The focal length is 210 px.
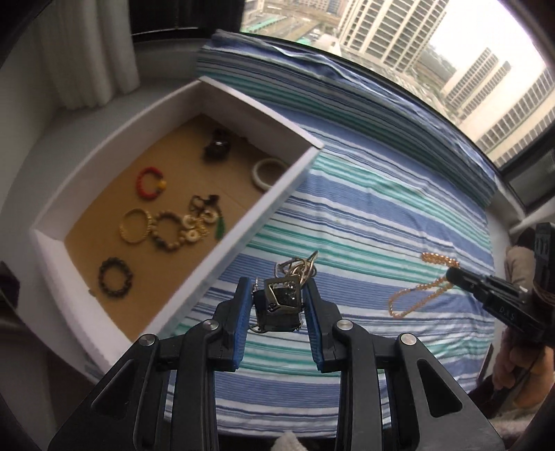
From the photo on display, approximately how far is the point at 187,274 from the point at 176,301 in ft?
0.337

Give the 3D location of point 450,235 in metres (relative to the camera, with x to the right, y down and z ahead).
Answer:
(0.521, 0.017, 0.485)

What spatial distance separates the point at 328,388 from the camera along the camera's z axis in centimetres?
29.8

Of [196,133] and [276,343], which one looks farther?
[196,133]

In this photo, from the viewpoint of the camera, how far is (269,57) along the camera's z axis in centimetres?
41.0

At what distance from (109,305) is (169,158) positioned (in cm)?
30.8

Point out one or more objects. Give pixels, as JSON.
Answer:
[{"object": "gold bangle", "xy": [137, 226]}, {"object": "pale ring bangle", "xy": [269, 170]}, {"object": "necklace", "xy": [420, 288]}, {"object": "white box", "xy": [274, 205]}, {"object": "dark square pendant", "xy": [283, 304]}, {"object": "dark bead bracelet", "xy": [114, 276]}]

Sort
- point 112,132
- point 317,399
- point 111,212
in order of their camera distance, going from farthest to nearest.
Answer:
point 112,132 > point 111,212 > point 317,399

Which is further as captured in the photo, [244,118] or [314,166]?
[314,166]

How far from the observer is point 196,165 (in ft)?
1.284

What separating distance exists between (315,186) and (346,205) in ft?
0.256

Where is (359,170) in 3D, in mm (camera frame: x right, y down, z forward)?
(201, -143, 477)

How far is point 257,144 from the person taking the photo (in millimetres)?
422

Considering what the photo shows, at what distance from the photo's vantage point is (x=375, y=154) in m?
0.512

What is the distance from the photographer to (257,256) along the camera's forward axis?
1.179ft

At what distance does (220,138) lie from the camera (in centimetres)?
40.0

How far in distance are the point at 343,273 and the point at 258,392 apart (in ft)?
0.864

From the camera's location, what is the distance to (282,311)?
10.7cm
